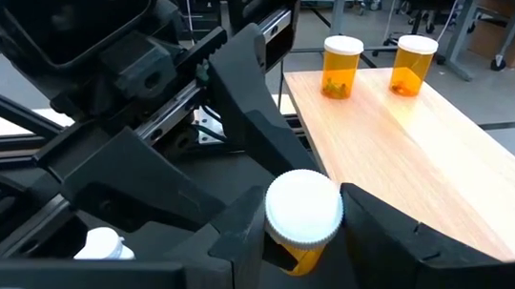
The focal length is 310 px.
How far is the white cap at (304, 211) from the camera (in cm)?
10.6
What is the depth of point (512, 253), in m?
0.220
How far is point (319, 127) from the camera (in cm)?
33.4
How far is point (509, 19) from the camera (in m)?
2.657
